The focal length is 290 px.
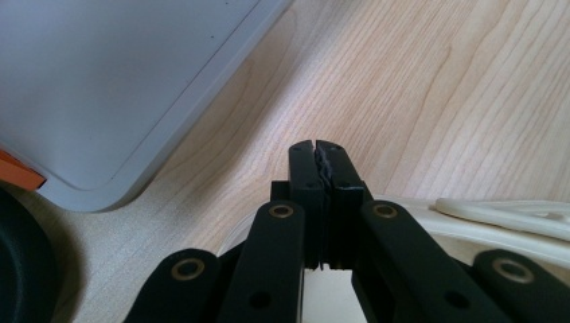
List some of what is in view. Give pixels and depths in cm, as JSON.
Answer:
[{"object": "cream strap", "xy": [504, 214], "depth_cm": 16.0}]

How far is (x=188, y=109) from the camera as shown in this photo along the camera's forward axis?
0.468 feet

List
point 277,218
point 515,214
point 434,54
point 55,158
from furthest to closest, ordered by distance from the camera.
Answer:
point 434,54
point 515,214
point 55,158
point 277,218

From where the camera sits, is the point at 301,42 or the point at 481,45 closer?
the point at 301,42

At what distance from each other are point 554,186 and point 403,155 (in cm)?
10.2

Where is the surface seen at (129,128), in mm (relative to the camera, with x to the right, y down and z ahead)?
(-73, -15, 137)

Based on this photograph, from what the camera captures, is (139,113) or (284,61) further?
(284,61)

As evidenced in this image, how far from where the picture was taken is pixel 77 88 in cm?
13.8

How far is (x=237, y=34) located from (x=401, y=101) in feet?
0.34

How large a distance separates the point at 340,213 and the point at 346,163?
0.75 inches

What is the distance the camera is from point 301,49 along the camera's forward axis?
17.0cm

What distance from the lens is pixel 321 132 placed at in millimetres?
163

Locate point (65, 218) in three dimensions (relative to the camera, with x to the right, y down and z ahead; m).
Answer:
(-0.102, 0.027, 0.135)

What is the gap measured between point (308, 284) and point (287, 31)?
0.14 m

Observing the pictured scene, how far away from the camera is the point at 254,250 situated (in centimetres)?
6.1

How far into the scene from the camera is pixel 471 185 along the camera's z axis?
0.561 feet

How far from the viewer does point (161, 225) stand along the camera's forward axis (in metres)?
0.14

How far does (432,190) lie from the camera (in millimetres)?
167
